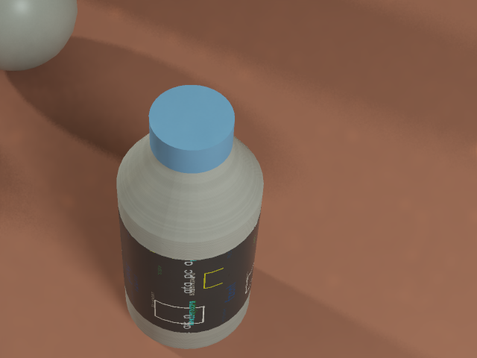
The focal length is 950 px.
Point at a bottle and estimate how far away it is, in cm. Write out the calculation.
Position in the image: (188, 220)
Endpoints: (118, 217), (259, 217)
Size in the image = 259 - 118 = 141 px
True size ≈ 5.4 cm
Distance = focal length · true size / size in the image = 950 · 5.4 / 141 = 36.4 cm
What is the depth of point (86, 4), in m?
0.54
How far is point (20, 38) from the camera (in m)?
0.46
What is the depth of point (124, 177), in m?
0.35
